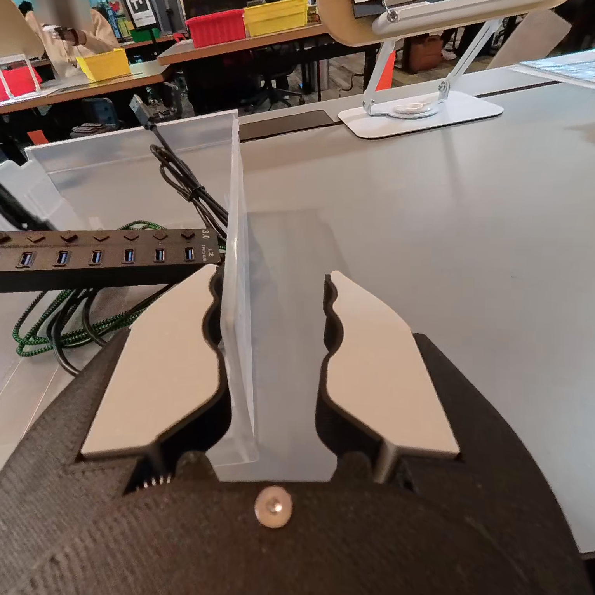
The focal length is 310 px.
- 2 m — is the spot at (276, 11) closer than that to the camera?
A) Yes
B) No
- A
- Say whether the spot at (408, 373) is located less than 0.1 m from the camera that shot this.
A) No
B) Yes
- B
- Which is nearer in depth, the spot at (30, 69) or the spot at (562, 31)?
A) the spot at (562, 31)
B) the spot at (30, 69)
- B
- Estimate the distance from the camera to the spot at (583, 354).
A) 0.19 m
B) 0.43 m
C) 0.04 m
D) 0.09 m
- A
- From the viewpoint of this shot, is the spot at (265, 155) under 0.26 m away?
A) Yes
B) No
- B
